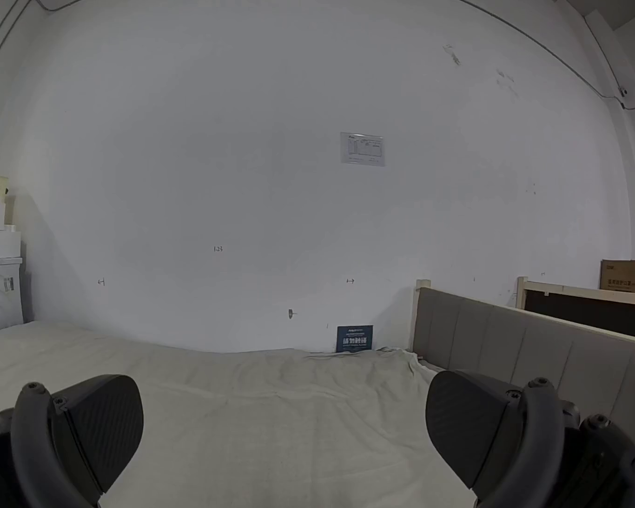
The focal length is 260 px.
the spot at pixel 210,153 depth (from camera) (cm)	110.6
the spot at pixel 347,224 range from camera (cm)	121.2
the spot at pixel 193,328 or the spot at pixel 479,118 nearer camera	spot at pixel 193,328
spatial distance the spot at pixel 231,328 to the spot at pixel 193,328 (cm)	18.1
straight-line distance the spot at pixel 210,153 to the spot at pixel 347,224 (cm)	72.5
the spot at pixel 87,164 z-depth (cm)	99.5
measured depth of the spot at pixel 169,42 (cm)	103.9
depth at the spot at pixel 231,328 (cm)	112.9
